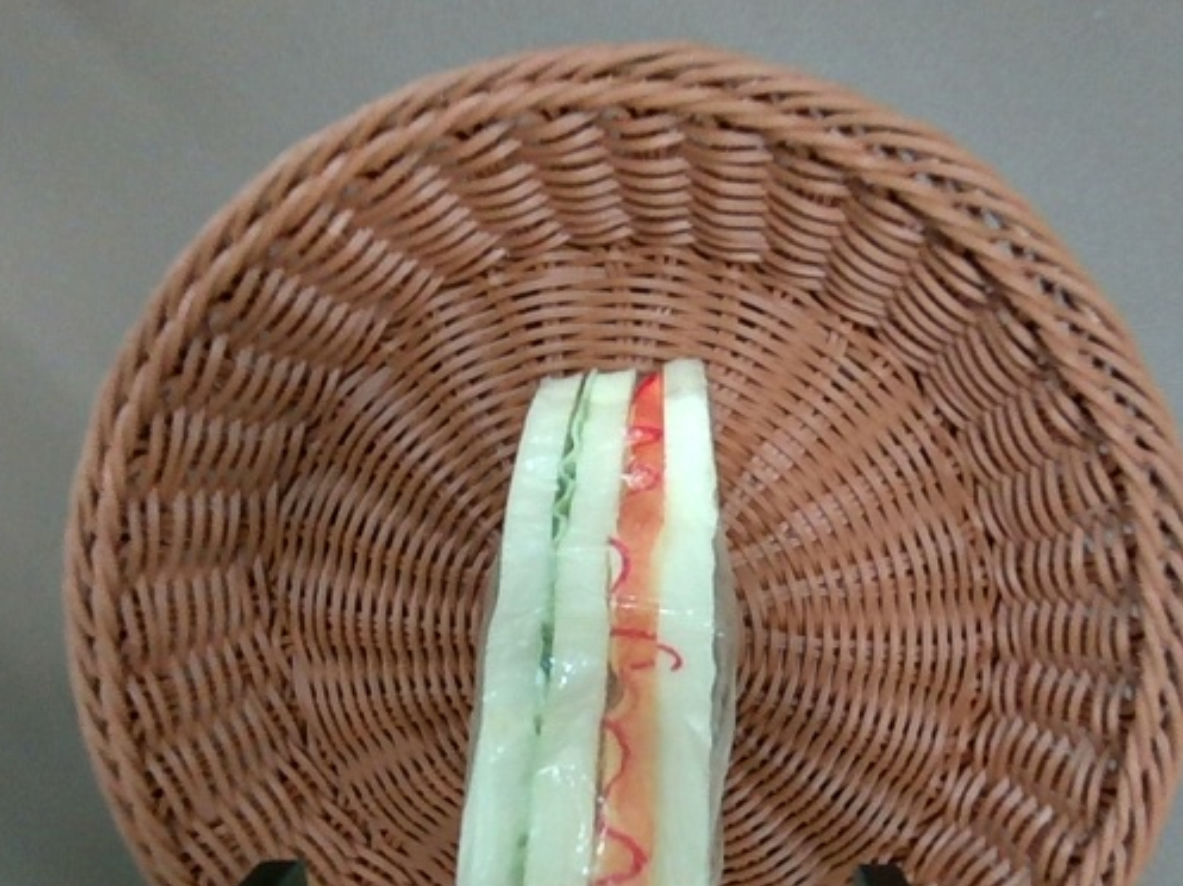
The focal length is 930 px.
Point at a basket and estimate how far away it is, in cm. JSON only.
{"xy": [958, 475], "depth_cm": 26.4}
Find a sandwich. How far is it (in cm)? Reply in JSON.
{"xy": [598, 713], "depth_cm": 18.7}
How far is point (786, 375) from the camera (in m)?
0.26
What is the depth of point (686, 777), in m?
0.18
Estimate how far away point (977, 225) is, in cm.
21.0
